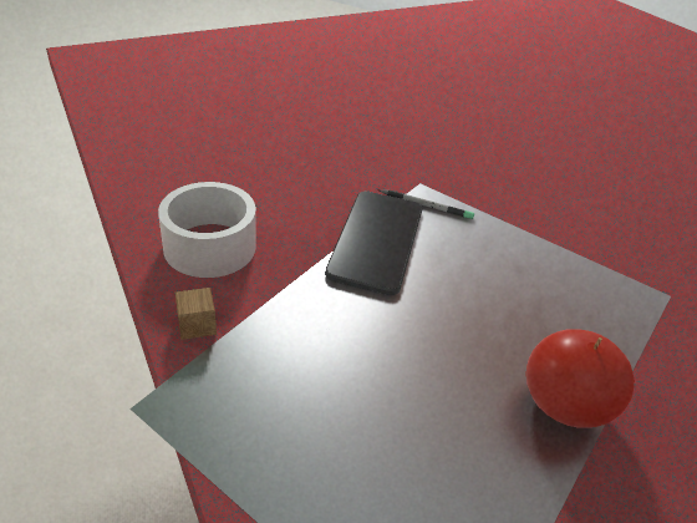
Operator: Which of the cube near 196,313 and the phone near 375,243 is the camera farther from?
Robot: The phone
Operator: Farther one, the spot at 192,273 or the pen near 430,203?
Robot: The pen near 430,203
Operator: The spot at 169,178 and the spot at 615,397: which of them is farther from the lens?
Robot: The spot at 169,178
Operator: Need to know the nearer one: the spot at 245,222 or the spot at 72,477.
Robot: The spot at 245,222
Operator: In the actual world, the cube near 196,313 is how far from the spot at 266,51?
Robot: Around 25.2 inches
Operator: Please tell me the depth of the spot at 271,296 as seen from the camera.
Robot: Around 21.6 inches
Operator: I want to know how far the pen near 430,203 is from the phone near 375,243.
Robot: Around 4.1 inches
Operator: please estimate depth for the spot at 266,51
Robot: Around 38.9 inches
